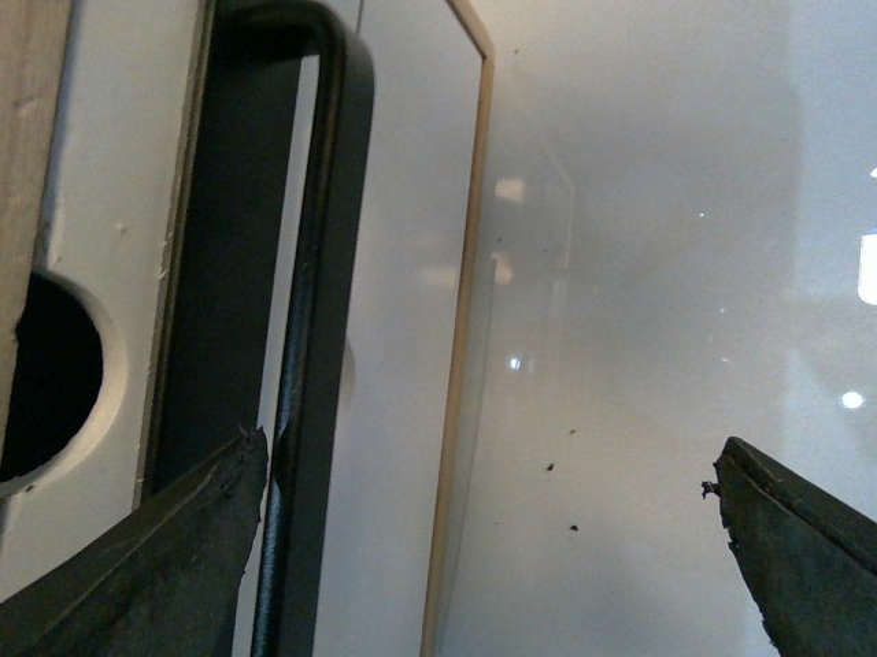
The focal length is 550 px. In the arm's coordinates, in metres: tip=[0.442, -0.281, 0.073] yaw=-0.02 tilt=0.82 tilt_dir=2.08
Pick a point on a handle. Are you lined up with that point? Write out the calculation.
Handle: at (322, 273)
Where the gripper would land if it went straight down: (626, 436)
Gap right in the image ≈ -0.028 m
Gap up in the image ≈ 0.033 m
Image right, in the arm's axes = (cos(yaw), sin(yaw)) = (cos(-0.02), sin(-0.02)) = (1.000, -0.020)
Image up, in the arm's axes = (-sin(yaw), cos(yaw)) = (0.020, 1.000)
Move = gap right * image right + gap up * image up = -0.028 * (1.000, -0.020) + 0.033 * (0.020, 1.000) = (-0.027, 0.034) m
Target = tip + move = (0.442, -0.281) + (-0.027, 0.034) = (0.415, -0.247) m
Distance to move = sqrt((-0.027)^2 + 0.034^2) = 0.043 m
Lined up (within 0.02 m)? 0.043 >= 0.02, so no
